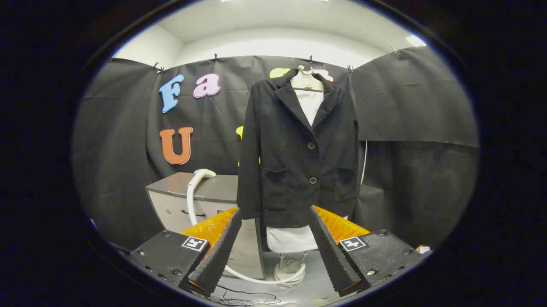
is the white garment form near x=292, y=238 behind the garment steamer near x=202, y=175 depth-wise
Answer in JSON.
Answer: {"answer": false}
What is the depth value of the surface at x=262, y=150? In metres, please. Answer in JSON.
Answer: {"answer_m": 0.432}
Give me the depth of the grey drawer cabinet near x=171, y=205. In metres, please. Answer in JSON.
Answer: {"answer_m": 0.391}
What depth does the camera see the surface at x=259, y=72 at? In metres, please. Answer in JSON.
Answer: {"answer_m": 0.845}
